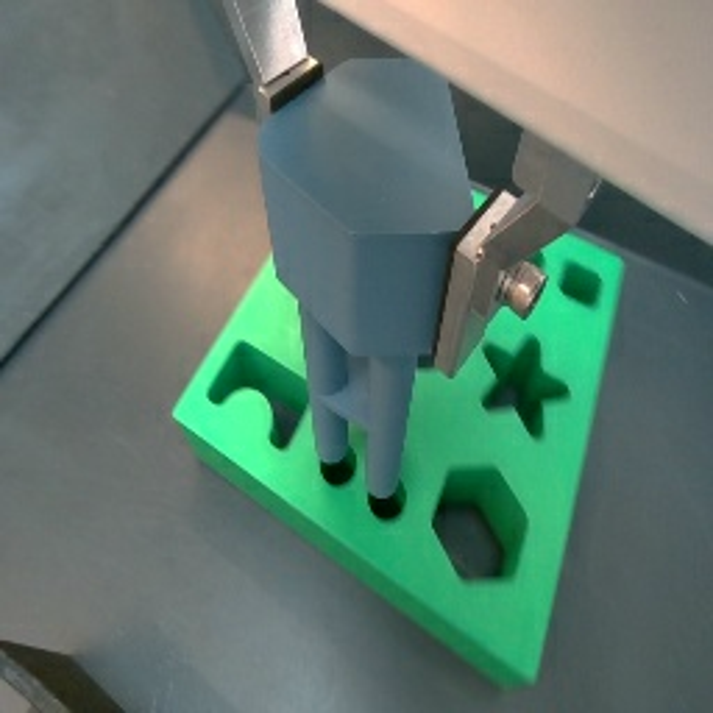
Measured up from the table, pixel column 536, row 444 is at 4.9cm.
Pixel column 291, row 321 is 4.8cm above the table.
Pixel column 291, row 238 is 18.0cm above the table.
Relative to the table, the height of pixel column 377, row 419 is 11.8cm.
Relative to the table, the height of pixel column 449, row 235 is 19.8cm.
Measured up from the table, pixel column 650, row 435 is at 0.0cm.
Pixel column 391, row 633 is 0.0cm above the table.
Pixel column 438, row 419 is 4.9cm above the table.
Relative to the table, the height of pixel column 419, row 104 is 19.7cm.
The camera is 28.6cm above the table.
